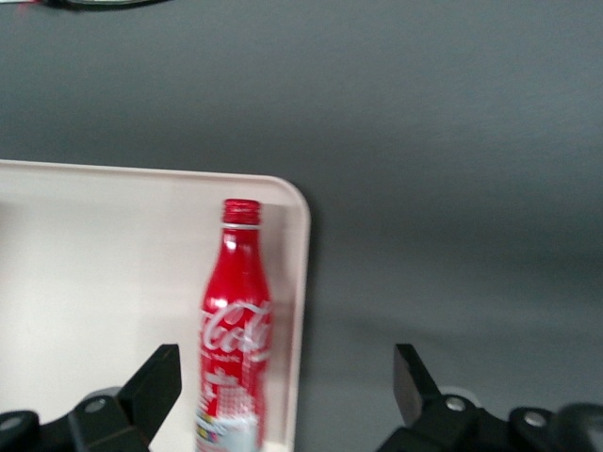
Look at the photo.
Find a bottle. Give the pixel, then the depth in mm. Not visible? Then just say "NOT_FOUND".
(233, 330), 246 mm

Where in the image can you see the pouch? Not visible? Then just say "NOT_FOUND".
NOT_FOUND

